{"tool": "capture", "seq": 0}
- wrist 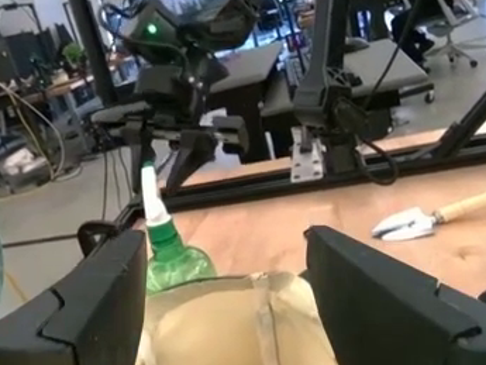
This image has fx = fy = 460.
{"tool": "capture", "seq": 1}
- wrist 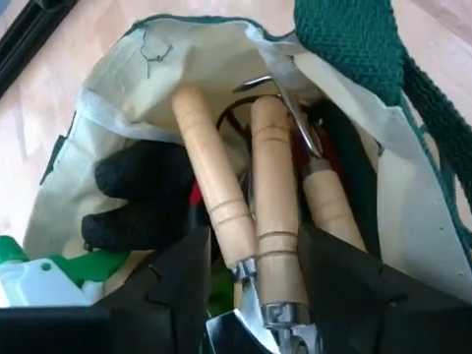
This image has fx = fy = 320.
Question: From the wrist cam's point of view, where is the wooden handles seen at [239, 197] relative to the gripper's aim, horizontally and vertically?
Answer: Left 0.1 inches, up 0.2 inches

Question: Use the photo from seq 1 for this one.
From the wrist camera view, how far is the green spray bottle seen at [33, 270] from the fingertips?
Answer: Approx. 3.2 inches

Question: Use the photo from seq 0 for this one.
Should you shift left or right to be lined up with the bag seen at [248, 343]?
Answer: Right

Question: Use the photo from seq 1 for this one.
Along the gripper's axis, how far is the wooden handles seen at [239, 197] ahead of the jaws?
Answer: Approx. 0.8 inches

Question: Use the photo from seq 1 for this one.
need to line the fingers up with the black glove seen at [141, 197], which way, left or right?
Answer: Left

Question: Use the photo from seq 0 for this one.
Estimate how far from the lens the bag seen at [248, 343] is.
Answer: Approx. 12.1 inches

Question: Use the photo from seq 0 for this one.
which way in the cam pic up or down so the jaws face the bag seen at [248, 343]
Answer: Down

